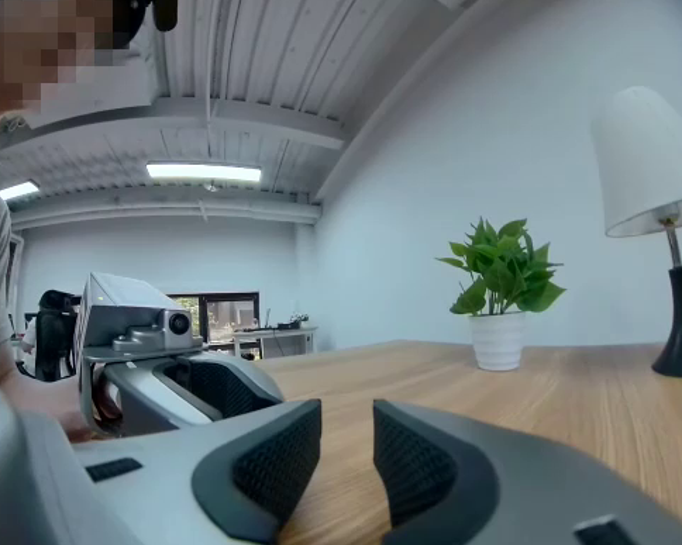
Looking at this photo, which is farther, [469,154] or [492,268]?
[469,154]

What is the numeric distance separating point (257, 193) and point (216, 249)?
106.8cm

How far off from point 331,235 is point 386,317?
1392 millimetres

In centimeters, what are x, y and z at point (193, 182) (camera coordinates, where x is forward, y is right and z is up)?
(258.2, -205.8, 131.6)

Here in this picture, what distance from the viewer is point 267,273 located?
3.144 metres

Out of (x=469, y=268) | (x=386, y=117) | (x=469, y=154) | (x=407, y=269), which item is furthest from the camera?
(x=386, y=117)

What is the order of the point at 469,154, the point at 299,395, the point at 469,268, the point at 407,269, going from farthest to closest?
1. the point at 407,269
2. the point at 469,154
3. the point at 469,268
4. the point at 299,395

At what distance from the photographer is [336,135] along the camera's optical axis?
6.806 ft

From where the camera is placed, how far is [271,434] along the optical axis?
0.064m

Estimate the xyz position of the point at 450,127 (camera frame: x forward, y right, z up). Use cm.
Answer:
(114.5, 68.0, 93.4)

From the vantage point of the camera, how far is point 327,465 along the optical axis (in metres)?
0.127

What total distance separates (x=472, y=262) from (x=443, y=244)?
37.27 inches

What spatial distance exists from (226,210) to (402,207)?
2.311 metres

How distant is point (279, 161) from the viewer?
8.796ft

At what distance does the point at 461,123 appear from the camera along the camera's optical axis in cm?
106.7

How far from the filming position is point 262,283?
309.5cm

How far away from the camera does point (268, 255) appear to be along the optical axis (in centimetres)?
319.5

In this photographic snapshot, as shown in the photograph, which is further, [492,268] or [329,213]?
[329,213]

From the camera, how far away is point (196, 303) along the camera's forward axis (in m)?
2.739

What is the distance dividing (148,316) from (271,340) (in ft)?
9.597

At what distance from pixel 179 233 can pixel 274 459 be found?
3.601 meters

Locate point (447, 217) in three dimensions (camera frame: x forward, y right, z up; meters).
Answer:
(1.194, 0.634, 0.339)

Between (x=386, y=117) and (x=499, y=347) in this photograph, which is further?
(x=386, y=117)
